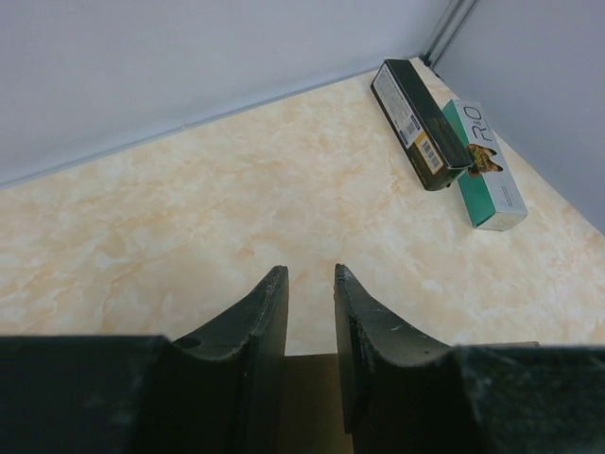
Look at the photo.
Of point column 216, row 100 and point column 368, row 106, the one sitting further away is point column 368, row 106.
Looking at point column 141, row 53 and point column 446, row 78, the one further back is point column 446, row 78.
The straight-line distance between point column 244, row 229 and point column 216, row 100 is 16.9 cm.
